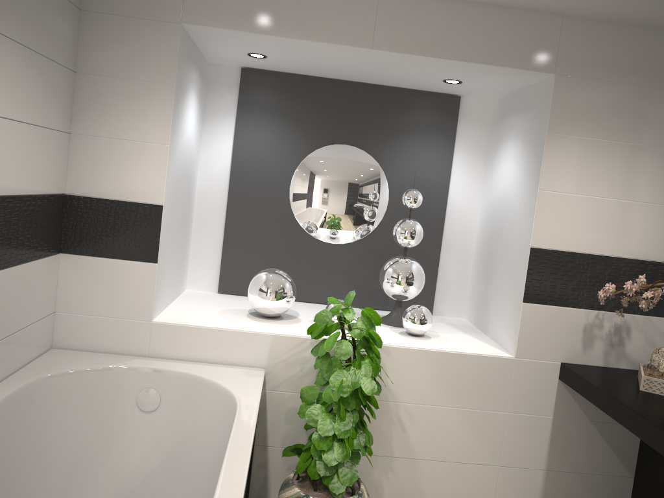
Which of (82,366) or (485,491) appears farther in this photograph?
(485,491)

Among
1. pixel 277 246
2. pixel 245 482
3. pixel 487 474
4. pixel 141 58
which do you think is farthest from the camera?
pixel 277 246

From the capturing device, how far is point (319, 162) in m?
3.52

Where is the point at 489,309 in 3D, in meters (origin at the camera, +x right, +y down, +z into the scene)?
(0.90, 0.45, 3.28)

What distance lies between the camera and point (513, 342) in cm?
290

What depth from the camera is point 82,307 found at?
8.90 ft

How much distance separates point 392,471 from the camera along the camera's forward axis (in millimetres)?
2865

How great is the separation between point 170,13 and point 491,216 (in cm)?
208

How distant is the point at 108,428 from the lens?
2557 millimetres

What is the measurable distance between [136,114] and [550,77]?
6.53 feet

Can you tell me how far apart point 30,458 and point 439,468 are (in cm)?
186

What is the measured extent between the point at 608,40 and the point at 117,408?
9.41ft

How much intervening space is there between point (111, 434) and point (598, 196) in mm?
2545

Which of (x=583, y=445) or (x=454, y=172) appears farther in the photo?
(x=454, y=172)

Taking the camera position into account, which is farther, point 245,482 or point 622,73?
point 622,73

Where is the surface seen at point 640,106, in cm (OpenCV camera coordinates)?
(150, -60, 280)

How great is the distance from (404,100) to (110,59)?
172 cm

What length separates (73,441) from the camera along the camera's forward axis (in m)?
2.47

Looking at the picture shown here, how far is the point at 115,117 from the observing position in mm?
2657

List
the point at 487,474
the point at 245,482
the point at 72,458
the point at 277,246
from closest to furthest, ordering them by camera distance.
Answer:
1. the point at 245,482
2. the point at 72,458
3. the point at 487,474
4. the point at 277,246

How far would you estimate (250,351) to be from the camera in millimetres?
2776

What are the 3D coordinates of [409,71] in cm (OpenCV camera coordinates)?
(41, -85, 306)

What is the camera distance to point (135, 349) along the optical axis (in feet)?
8.99
